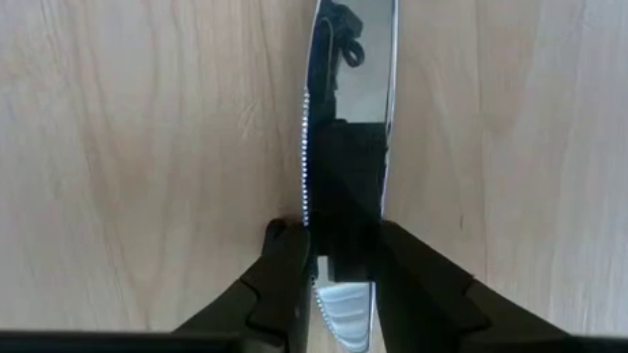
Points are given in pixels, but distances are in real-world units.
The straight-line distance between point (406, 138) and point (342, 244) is 2.8 centimeters.
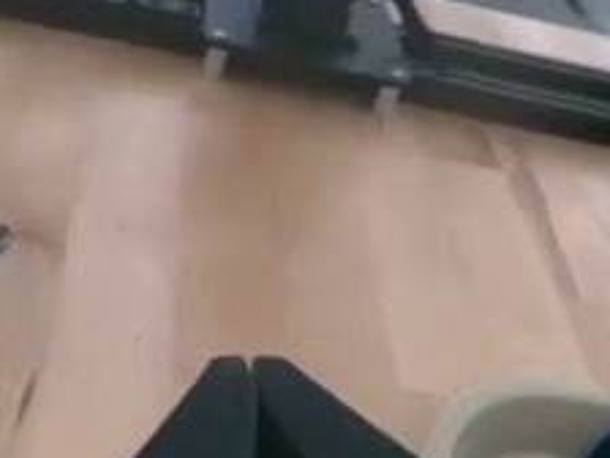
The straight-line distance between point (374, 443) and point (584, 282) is 40.6 centimeters.
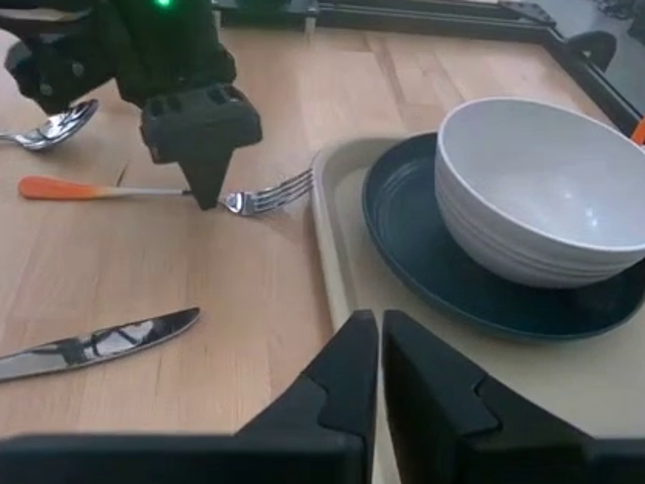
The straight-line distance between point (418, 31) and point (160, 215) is 42.8 centimeters.
